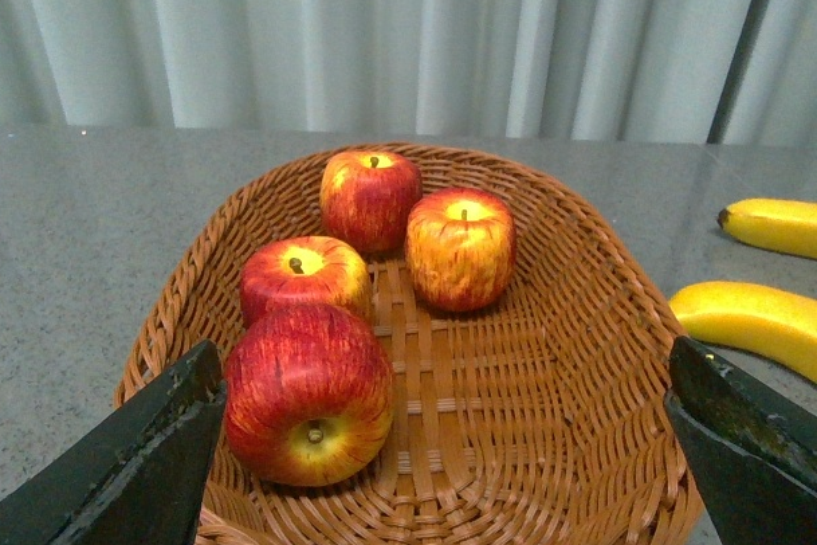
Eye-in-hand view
The red apple near x=370, y=191 appears at a camera distance of 34.1 cm.
The woven basket near x=531, y=439 appears at a camera distance of 25.3 cm.
The banana near x=770, y=322 appears at a camera distance of 30.5 cm.
Lining up the fingers on the woven basket near x=531, y=439 means moving them 6.0 cm to the right and 14.2 cm down.
